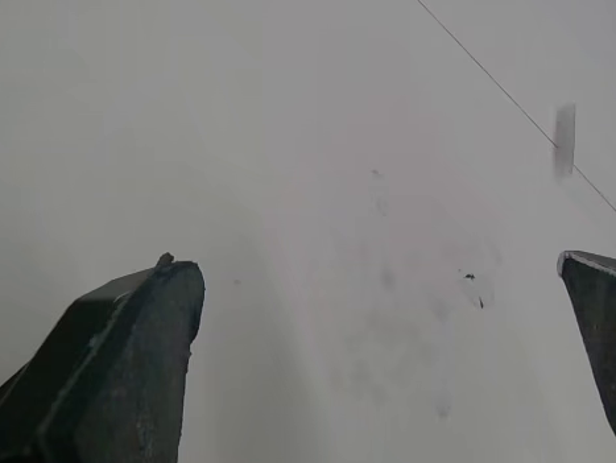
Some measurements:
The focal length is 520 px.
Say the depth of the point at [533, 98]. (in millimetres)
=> 256 millimetres.
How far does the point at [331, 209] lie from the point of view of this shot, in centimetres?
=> 17.2 centimetres.
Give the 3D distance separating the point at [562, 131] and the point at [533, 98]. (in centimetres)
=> 2.3 centimetres.
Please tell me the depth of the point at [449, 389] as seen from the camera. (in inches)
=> 6.6 inches.
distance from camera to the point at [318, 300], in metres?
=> 0.158 metres.
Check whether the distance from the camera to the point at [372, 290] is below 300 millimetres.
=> Yes.
